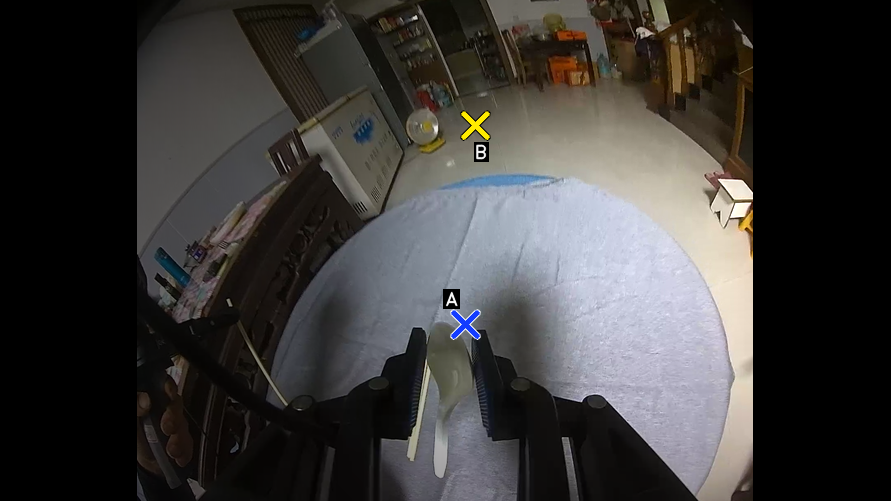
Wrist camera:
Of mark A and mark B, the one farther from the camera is mark B.
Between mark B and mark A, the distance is 270.0 centimetres.
